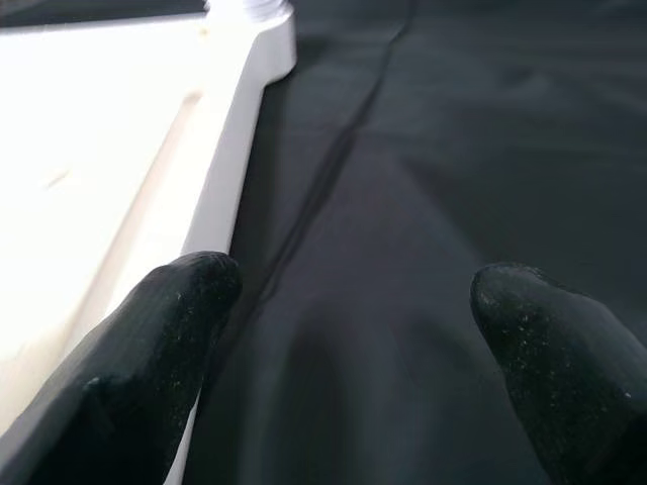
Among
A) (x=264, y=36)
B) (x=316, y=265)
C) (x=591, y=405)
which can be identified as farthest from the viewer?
(x=264, y=36)

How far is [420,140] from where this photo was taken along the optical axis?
25.0cm

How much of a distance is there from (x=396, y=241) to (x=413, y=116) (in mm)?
114

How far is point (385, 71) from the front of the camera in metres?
0.318

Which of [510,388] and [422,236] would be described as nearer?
[510,388]

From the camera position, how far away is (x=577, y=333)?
0.218 feet

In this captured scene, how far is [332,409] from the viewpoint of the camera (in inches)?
5.43

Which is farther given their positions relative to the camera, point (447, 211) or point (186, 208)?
point (447, 211)

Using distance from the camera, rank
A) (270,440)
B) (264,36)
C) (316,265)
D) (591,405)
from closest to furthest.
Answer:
(591,405)
(270,440)
(316,265)
(264,36)

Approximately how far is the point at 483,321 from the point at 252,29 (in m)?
0.239

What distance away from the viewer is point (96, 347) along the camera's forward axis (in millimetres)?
61

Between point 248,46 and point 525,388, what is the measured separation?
0.240 m

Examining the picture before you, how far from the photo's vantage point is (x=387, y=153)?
24.4 centimetres

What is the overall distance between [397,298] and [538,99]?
193mm

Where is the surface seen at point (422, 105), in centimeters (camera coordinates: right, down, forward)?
(6.7, -9.0, 28.0)

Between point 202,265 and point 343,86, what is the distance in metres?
0.252

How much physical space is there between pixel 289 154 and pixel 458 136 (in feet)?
0.339

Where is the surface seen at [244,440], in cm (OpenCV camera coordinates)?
(-2.6, 6.6, 13.2)

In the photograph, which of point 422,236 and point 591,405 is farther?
point 422,236

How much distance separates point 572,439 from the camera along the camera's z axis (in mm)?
67

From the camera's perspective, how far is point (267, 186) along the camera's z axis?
0.230m

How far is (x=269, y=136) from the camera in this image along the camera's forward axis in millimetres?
263

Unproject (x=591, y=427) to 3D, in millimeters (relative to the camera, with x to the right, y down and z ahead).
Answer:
(42, 30, 64)
